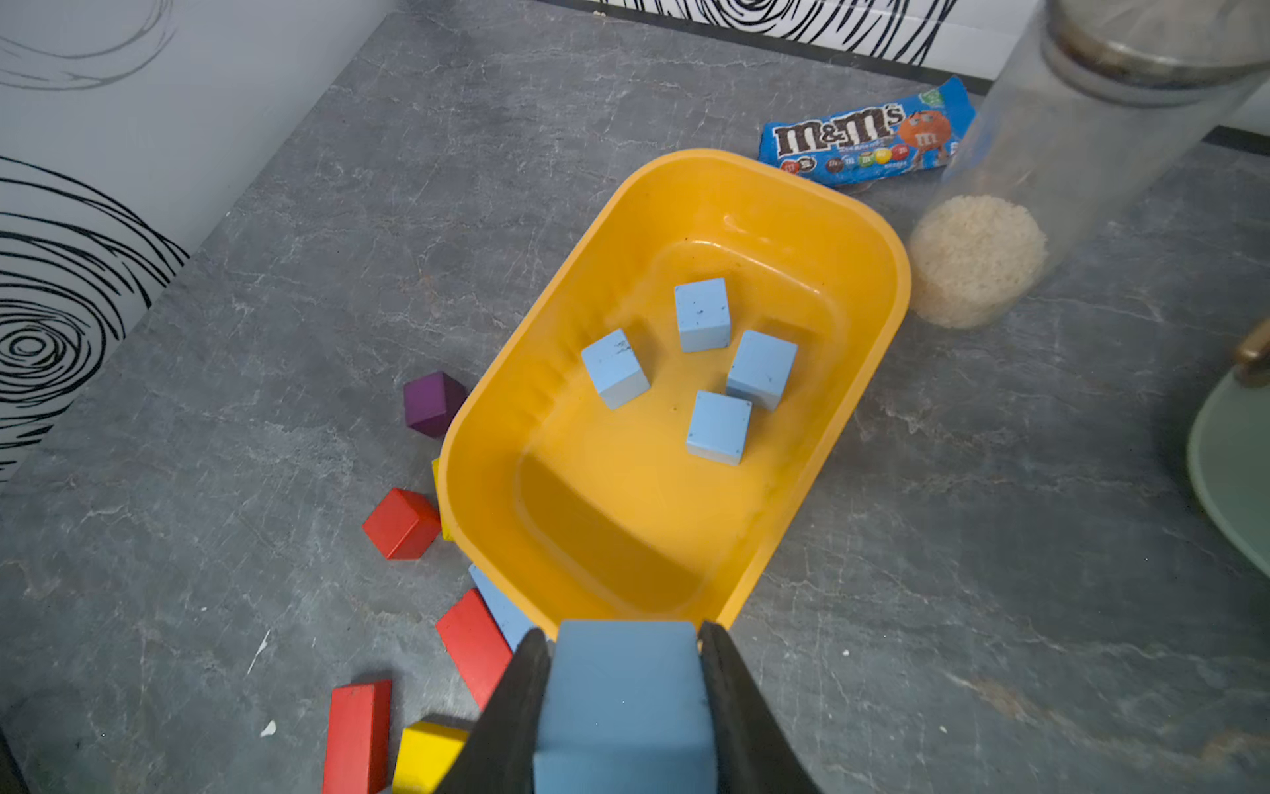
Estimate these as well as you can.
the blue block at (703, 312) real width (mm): 29
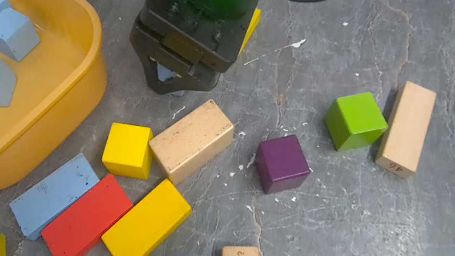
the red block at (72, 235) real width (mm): 30
